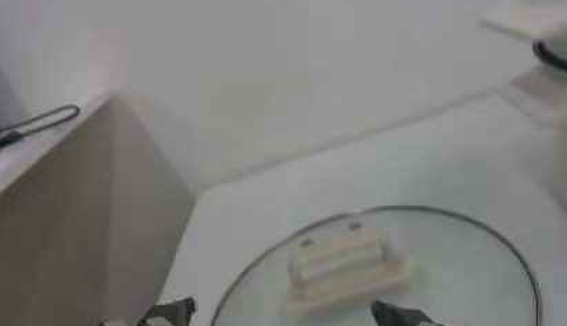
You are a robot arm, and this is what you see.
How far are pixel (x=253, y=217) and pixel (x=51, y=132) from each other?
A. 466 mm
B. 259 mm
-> B
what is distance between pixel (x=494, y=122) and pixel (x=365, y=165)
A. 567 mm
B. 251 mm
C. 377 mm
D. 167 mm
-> D
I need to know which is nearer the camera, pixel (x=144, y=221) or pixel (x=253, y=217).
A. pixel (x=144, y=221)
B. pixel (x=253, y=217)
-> B
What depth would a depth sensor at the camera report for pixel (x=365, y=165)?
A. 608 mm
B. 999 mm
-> A
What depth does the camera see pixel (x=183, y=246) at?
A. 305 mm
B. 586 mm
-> B
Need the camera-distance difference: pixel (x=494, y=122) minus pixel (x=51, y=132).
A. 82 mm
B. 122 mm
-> A
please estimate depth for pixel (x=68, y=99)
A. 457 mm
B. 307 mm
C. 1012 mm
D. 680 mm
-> D
